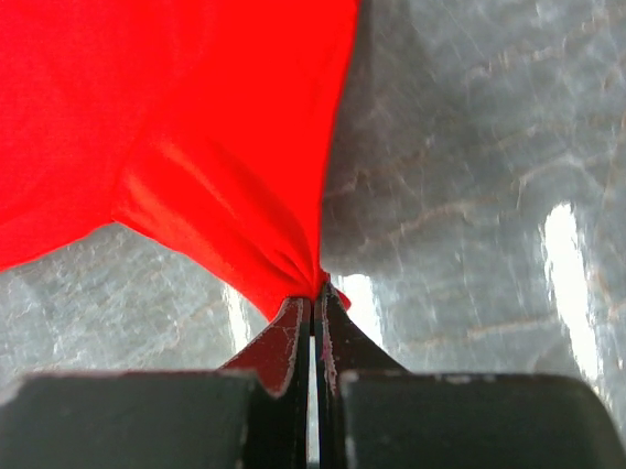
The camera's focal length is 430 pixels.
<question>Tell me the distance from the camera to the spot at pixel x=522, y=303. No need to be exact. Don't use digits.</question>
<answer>nine inches</answer>
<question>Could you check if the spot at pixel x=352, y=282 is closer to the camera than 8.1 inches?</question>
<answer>nope</answer>
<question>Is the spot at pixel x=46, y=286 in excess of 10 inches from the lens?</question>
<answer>yep</answer>
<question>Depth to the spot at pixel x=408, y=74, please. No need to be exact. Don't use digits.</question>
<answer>ten inches</answer>
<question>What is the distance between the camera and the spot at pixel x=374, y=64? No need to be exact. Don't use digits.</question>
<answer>ten inches</answer>
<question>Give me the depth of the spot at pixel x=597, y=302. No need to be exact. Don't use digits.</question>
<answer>eight inches</answer>
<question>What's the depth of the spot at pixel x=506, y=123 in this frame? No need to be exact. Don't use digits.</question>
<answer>nine inches</answer>
